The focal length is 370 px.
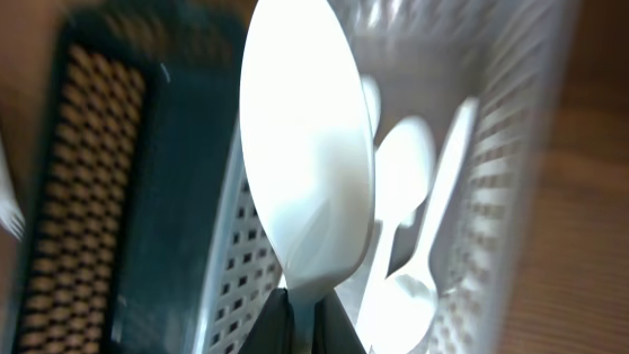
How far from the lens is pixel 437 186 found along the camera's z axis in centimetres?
22.3

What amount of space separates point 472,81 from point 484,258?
105 mm

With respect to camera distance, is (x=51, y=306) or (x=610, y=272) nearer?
(x=610, y=272)

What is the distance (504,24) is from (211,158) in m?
0.204

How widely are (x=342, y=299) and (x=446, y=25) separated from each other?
18.1 cm

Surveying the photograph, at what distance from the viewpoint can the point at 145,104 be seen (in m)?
0.263

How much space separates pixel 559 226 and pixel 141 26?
0.266m

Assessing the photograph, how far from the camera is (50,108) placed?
0.656 ft

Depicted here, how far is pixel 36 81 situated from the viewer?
30.7 cm

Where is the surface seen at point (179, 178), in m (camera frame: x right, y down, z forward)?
(-0.099, 0.001, 0.264)

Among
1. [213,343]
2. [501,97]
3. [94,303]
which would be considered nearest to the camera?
[213,343]

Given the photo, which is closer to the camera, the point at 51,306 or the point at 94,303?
the point at 51,306

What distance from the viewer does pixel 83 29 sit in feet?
0.665

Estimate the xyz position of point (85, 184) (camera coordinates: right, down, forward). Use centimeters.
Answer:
(-14.9, 0.5, 23.0)

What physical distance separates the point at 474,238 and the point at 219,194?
0.550ft

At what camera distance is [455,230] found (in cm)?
22.2

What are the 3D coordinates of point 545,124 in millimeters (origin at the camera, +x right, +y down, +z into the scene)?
(131, -30, 213)

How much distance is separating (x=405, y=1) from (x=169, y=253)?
230 mm

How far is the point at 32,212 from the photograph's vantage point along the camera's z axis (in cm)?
20.3

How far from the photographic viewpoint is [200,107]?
0.857 feet

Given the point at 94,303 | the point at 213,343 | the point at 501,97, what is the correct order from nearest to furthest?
the point at 213,343 < the point at 501,97 < the point at 94,303

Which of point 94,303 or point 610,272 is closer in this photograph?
point 610,272

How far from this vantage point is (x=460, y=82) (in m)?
0.222
